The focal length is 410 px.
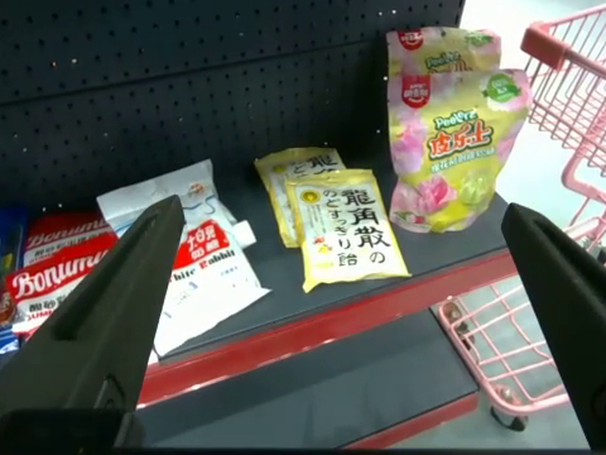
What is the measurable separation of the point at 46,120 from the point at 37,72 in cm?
5.9

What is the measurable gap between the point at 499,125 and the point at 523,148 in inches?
48.13

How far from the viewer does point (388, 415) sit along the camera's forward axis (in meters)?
0.784

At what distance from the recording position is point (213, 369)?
0.462 m

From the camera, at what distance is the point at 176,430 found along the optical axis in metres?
0.758

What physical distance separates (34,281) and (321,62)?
17.73 inches

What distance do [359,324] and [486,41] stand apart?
433 mm

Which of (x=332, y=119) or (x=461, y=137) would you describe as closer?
(x=461, y=137)

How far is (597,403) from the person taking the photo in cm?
8.6

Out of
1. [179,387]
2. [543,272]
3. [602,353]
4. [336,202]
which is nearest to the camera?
[602,353]

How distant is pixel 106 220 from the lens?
0.563m

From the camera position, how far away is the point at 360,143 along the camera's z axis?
27.18 inches

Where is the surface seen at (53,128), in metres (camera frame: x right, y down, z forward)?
(-0.310, -0.123, 0.526)

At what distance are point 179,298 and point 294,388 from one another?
0.437 meters

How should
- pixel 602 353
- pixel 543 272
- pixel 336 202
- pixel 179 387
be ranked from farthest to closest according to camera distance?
pixel 336 202 > pixel 179 387 > pixel 543 272 > pixel 602 353

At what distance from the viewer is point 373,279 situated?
1.662ft

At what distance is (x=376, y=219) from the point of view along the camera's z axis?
547 millimetres

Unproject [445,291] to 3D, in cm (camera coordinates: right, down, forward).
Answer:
(18.4, 8.3, 53.5)

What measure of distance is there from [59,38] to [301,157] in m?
0.336

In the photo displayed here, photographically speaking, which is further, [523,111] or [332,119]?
[332,119]

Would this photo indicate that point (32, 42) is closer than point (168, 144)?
Yes

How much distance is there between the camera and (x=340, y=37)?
0.574 meters

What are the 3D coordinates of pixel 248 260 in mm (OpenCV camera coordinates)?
(-67, 41, 506)
